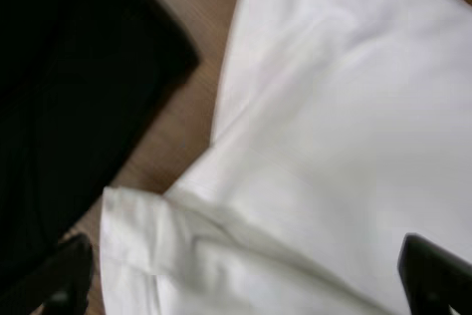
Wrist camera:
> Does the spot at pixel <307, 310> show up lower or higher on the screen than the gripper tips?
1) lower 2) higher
1)
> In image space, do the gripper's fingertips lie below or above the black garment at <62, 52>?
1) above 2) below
2)
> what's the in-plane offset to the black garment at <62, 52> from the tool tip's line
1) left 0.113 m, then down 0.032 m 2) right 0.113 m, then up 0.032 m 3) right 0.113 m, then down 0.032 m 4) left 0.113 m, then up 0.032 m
4)
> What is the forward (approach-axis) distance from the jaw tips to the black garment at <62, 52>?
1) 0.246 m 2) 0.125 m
2)
